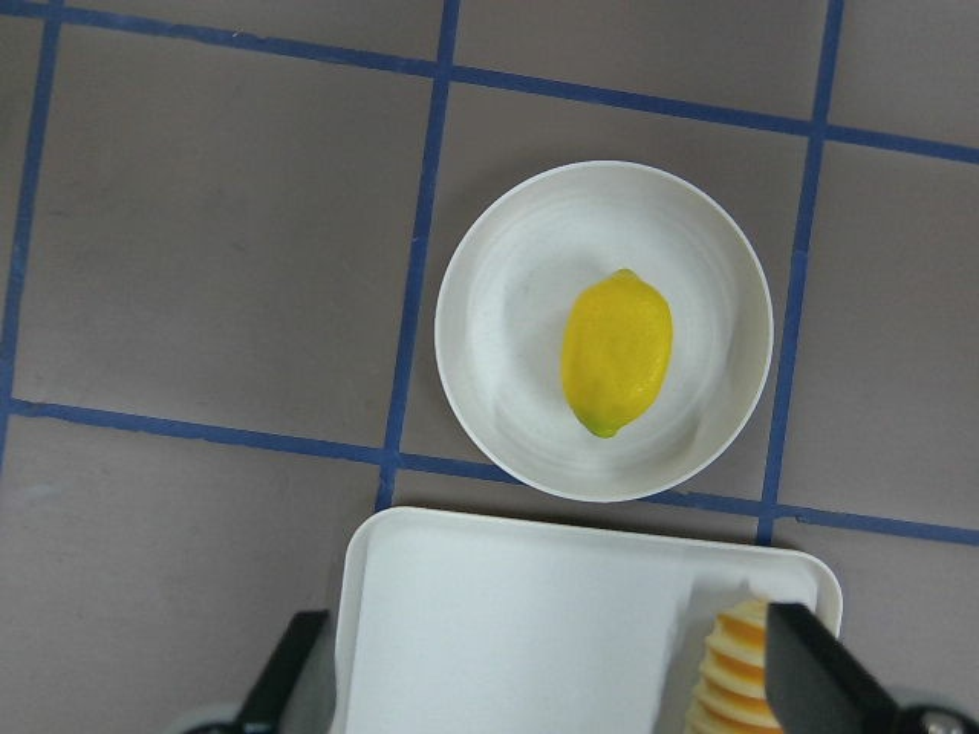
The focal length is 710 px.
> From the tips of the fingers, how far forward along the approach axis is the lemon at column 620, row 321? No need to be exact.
About 0.23 meters
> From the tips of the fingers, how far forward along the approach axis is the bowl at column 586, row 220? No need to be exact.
About 0.29 meters
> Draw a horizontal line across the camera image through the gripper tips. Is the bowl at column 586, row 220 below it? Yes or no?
No
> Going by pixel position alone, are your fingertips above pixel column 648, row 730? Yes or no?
Yes
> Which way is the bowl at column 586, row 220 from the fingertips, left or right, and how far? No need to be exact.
Right 0.04 meters
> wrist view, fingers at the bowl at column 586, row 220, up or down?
Up
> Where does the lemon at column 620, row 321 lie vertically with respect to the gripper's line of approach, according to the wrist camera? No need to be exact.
Up 0.06 meters
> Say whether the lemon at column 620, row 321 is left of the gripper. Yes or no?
No
